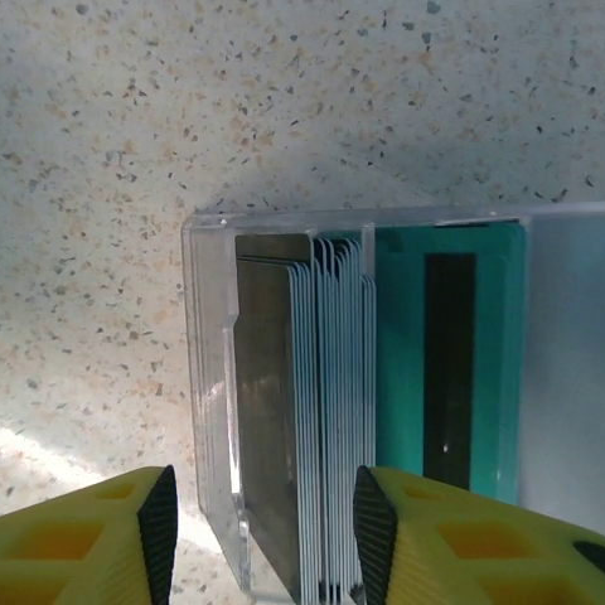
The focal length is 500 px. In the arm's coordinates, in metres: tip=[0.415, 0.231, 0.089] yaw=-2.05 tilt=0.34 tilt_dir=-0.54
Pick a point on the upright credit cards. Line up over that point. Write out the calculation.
Upright credit cards: pixel (332, 417)
Where the gripper would land: (260, 379)
Gap right in the image: about 0.016 m
Gap up in the image: about 0.007 m (measured in the arm's xy plane; from this camera angle, the point appears below the landing spot)
Image right, in the arm's axes = (cos(yaw), sin(yaw)) = (cos(-2.05), sin(-2.05)) = (-0.461, -0.887)
Image up, in the arm's axes = (-sin(yaw), cos(yaw)) = (0.887, -0.461)
Move = gap right * image right + gap up * image up = 0.016 * (-0.461, -0.887) + 0.007 * (0.887, -0.461) = (-0.001, -0.017) m
New position = tip + move = (0.415, 0.231) + (-0.001, -0.017) = (0.414, 0.214) m
Length of the move = sqrt((-0.001)^2 + (-0.017)^2) = 0.017 m
Lined up to begin with (within 0.02 m)? 0.017 < 0.02, so yes
